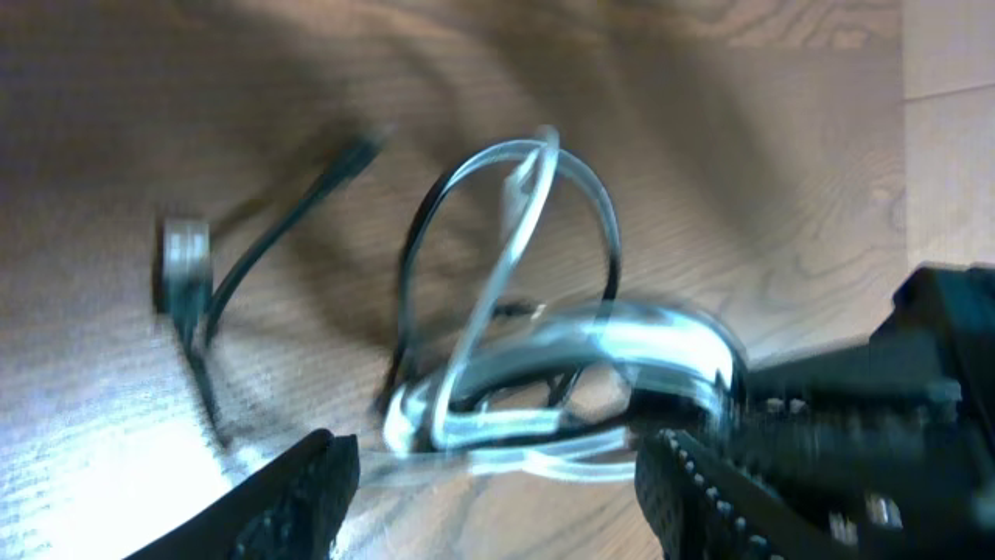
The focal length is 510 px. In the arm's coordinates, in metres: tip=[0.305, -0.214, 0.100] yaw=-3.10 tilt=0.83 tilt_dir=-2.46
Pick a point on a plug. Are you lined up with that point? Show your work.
Plug: at (184, 268)
Spot straight below the gripper: (293, 373)
Offset right in the image: about -0.034 m
Offset up in the image: about 0.036 m
Image right, in the arm's axes = (cos(yaw), sin(yaw)) = (cos(-3.10), sin(-3.10)) = (-0.999, -0.042)
Image up, in the arm's axes = (-sin(yaw), cos(yaw)) = (0.042, -0.999)
Move = offset right * image right + offset up * image up = -0.034 * (-0.999, -0.042) + 0.036 * (0.042, -0.999) = (0.035, -0.035) m
New position = tip + move = (0.305, -0.214) + (0.035, -0.035) = (0.340, -0.249) m
Length of the move = sqrt(0.035^2 + (-0.035)^2) = 0.049 m
Lined up (within 0.02 m)? 0.049 >= 0.02, so no
